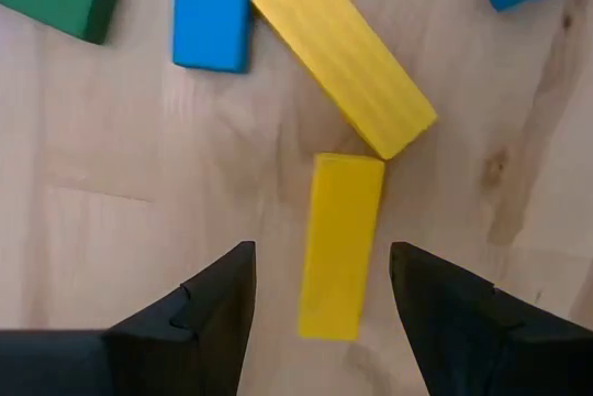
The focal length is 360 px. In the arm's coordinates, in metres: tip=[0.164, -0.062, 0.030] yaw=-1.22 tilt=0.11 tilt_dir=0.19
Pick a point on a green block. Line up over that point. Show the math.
Green block: at (80, 17)
Going straight down, the gripper lands at: (316, 239)
Error right in the image ≈ -0.081 m
Error up in the image ≈ 0.076 m
Image right, in the arm's axes = (cos(yaw), sin(yaw)) = (cos(-1.22), sin(-1.22)) = (0.344, -0.939)
Image up, in the arm's axes = (-sin(yaw), cos(yaw)) = (0.939, 0.344)
Move = error right × image right + error up × image up = -0.081 × (0.344, -0.939) + 0.076 × (0.939, 0.344) = (0.043, 0.102) m
Goal = tip + move = (0.164, -0.062) + (0.043, 0.102) = (0.207, 0.040) m
Distance to move = √(0.043² + 0.102²) = 0.111 m
Already lined up (within 0.02 m)? 0.111 ≥ 0.02, so no
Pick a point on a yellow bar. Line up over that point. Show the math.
Yellow bar: at (348, 175)
Going straight down, the gripper lands at: (316, 239)
Error right in the image ≈ 0.012 m
Error up in the image ≈ 0.023 m
Image right, in the arm's axes = (cos(yaw), sin(yaw)) = (cos(-1.22), sin(-1.22)) = (0.344, -0.939)
Image up, in the arm's axes = (-sin(yaw), cos(yaw)) = (0.939, 0.344)
Move = error right × image right + error up × image up = 0.012 × (0.344, -0.939) + 0.023 × (0.939, 0.344) = (0.026, -0.003) m
Goal = tip + move = (0.164, -0.062) + (0.026, -0.003) = (0.190, -0.065) m
Distance to move = √(0.026² + (-0.003)²) = 0.026 m
Already lined up (within 0.02 m)? 0.026 ≥ 0.02, so no
